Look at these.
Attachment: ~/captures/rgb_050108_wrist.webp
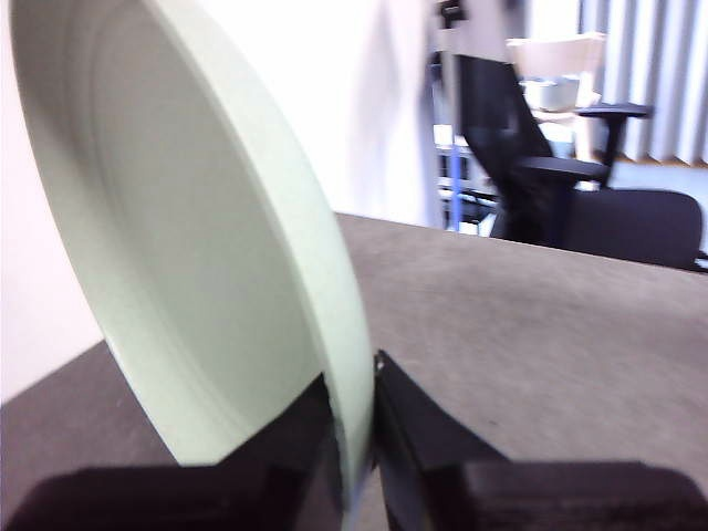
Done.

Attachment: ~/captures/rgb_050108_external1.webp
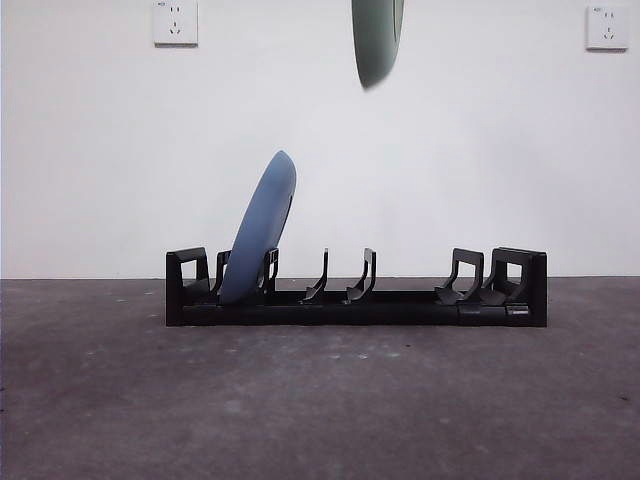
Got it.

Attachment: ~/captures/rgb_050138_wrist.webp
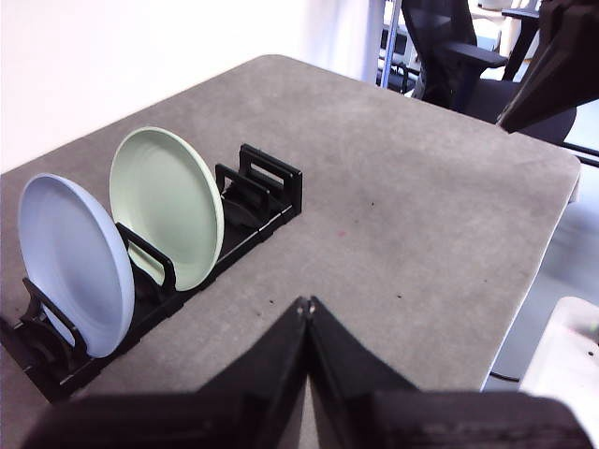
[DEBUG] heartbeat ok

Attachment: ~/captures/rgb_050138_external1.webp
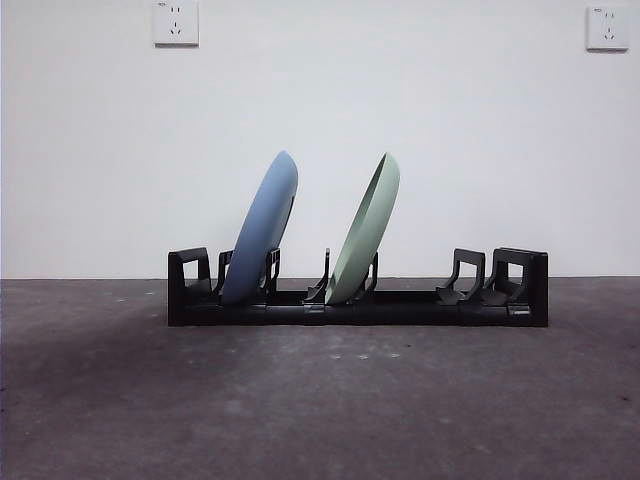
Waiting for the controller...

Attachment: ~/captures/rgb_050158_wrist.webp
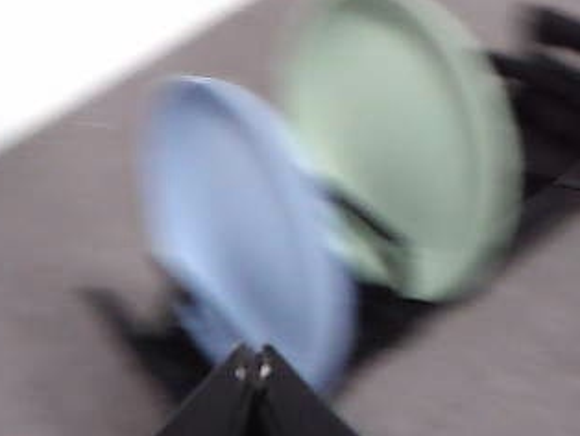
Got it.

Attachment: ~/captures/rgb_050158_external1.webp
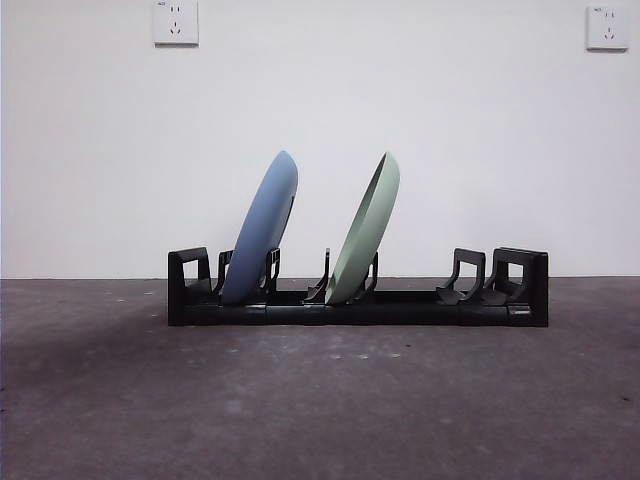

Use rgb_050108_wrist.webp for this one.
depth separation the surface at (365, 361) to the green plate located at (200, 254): 8.5 cm
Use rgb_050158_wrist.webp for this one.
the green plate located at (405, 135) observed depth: 53.2 cm
